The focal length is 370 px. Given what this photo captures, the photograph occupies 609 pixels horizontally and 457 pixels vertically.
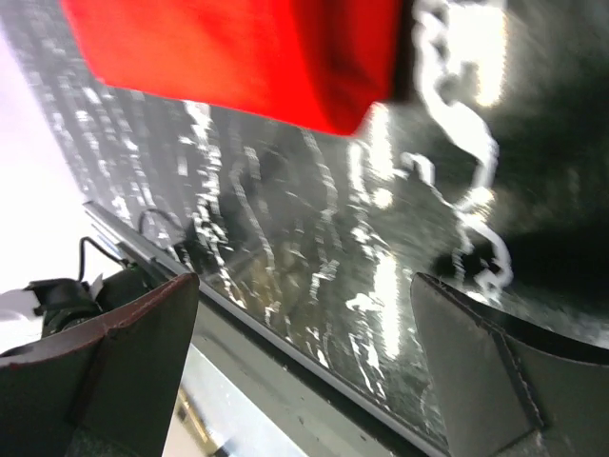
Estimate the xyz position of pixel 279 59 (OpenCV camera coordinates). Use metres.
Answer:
(-0.009, -0.055, 0.118)

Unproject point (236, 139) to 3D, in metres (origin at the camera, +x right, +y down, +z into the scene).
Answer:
(-0.041, -0.053, 0.214)

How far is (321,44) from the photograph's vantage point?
4.32 inches

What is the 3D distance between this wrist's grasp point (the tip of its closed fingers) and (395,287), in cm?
4.7

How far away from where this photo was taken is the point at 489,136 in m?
0.11

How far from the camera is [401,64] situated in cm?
12.1

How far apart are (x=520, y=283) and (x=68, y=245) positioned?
815 millimetres

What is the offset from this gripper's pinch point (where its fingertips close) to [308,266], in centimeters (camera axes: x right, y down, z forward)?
(0.2, 0.0, 6.8)

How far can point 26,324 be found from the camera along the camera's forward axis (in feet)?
1.38

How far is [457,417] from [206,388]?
59.4 centimetres

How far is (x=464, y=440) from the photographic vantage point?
0.10 meters

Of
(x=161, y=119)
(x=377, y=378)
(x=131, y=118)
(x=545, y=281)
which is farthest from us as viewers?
(x=131, y=118)

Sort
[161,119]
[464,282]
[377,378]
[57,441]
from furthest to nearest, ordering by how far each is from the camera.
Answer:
1. [161,119]
2. [377,378]
3. [464,282]
4. [57,441]

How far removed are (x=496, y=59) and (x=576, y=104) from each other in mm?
23

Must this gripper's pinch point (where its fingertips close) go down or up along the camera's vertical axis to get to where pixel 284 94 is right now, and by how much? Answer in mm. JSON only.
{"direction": "up", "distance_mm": 66}

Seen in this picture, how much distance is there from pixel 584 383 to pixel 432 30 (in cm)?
9.8

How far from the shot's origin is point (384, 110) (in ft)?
0.44

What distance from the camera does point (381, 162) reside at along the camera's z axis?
0.474ft

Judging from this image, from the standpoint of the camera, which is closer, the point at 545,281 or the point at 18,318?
the point at 545,281

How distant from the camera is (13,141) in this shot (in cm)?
62.0

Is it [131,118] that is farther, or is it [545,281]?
[131,118]

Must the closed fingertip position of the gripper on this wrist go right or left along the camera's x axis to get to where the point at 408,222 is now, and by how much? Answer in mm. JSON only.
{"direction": "right", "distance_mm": 41}

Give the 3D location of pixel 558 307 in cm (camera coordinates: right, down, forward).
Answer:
(8.0, 2.4, 11.8)

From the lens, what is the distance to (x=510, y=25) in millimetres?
94

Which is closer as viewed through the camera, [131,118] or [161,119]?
[161,119]

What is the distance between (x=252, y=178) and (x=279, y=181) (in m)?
0.03

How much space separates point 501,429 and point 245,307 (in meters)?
0.26
